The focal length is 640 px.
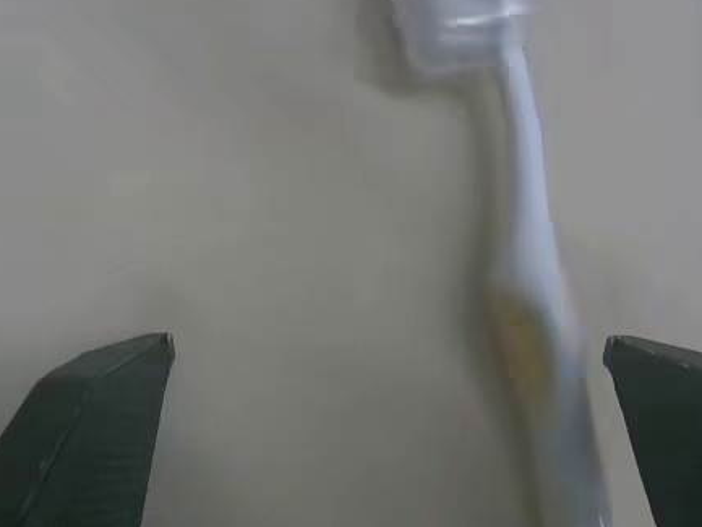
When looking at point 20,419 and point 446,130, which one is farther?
point 446,130

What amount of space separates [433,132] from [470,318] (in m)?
0.04

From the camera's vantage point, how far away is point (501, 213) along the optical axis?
113 mm

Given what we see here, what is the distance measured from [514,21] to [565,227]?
41mm

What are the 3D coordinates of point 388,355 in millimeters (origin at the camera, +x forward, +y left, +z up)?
(106, -6, -15)

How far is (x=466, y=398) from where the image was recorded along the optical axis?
104 millimetres

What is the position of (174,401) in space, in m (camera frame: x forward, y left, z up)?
(0.099, 0.028, -0.022)

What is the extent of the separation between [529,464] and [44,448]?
0.237 ft

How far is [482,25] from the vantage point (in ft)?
0.40

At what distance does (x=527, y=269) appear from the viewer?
10.8 cm

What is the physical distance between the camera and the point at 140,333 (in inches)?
4.02

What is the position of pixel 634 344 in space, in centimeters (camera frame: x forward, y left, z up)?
(9.0, -4.1, -1.2)

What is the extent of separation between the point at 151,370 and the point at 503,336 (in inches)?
2.23

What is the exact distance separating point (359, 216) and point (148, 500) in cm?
5.8

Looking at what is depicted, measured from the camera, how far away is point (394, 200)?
0.373ft

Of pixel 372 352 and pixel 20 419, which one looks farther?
pixel 372 352

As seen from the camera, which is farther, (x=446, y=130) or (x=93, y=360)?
(x=446, y=130)

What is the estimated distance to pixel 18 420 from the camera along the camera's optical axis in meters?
0.07

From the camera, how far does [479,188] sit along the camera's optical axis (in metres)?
0.12

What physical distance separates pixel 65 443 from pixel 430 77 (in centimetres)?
8.9

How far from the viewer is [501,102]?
0.12m
